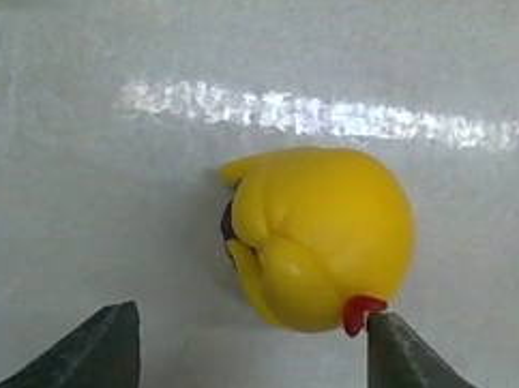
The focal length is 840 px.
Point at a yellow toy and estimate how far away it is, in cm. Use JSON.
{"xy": [318, 230], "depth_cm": 15.0}
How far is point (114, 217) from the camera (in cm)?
19.4
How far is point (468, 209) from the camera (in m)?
0.217
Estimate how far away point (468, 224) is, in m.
0.217
